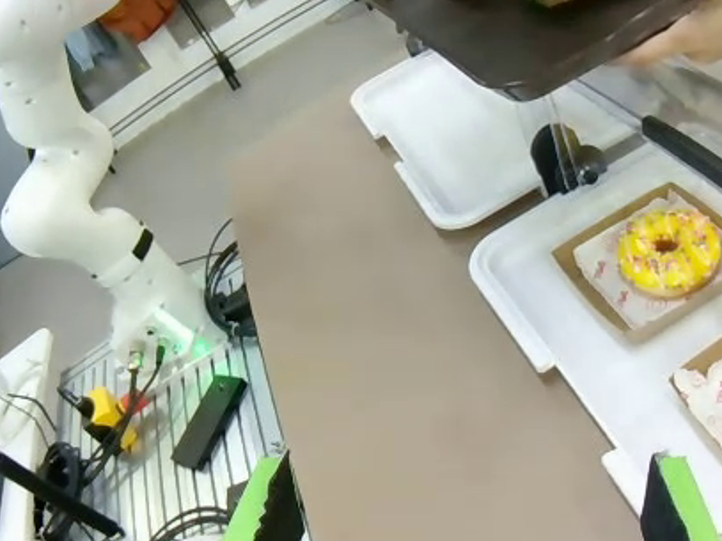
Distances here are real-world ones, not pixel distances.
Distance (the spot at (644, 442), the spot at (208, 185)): 2809mm.
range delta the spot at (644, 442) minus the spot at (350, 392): -198mm.
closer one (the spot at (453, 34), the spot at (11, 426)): The spot at (453, 34).
